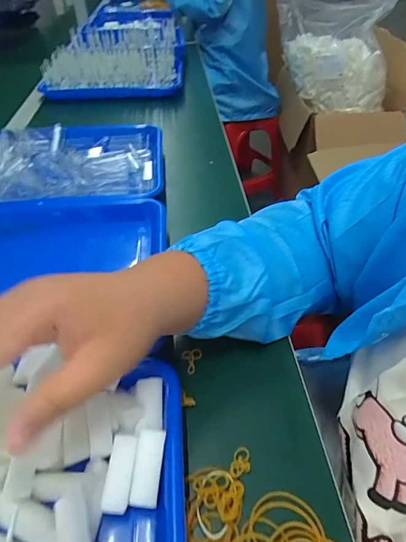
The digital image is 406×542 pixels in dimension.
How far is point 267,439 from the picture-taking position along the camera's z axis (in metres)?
0.308

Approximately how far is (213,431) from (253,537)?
0.252 feet

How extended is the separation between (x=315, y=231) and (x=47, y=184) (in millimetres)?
387

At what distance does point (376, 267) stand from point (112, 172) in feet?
1.368

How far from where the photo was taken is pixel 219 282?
0.989ft

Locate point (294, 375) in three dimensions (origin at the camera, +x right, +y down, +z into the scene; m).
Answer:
(0.082, 0.092, 0.341)

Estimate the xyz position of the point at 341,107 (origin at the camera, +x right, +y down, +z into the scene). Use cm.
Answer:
(49.7, -58.7, 133.3)

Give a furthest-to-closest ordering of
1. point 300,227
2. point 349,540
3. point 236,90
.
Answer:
point 236,90
point 300,227
point 349,540

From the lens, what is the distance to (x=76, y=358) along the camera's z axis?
22.1 cm

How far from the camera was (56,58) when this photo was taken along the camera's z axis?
87.8 centimetres

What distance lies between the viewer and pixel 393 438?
0.227 m

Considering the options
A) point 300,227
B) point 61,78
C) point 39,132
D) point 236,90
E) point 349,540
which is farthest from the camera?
point 236,90

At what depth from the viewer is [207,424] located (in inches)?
12.39

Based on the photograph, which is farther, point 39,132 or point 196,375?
point 39,132

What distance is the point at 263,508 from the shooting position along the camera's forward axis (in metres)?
0.267

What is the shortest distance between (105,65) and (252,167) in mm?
1307

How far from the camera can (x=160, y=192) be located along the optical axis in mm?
519

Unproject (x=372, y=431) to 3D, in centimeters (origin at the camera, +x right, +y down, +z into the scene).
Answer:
(10.4, 9.8, 23.6)

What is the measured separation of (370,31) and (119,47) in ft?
2.759

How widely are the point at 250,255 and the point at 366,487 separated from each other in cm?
17.6

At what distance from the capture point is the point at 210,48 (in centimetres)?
132.5

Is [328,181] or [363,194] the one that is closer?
[363,194]
